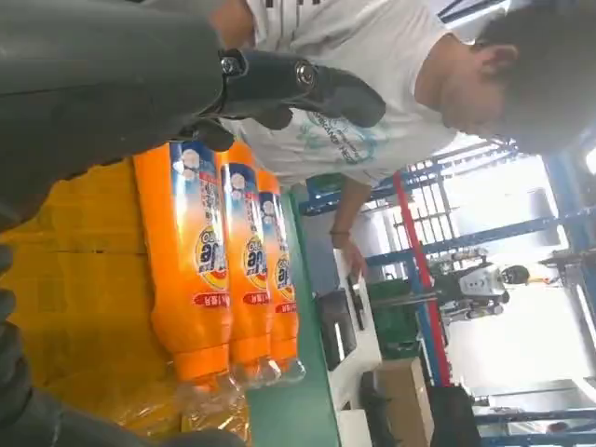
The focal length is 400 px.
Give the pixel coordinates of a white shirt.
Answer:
(342,130)

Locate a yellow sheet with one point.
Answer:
(80, 308)

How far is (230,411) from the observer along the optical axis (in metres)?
0.459

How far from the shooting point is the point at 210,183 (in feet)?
1.408

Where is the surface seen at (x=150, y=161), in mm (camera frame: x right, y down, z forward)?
(-145, -61, 391)

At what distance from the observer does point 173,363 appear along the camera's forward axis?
0.386m

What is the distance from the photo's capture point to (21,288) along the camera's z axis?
0.268 metres

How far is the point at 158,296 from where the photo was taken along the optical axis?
36.6 centimetres

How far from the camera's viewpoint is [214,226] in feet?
1.345

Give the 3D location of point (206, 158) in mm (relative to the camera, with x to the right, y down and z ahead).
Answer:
(-99, -70, 430)

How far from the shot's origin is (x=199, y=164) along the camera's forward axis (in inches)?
16.44

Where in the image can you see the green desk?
(299,410)

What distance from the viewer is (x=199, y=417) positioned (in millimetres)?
409
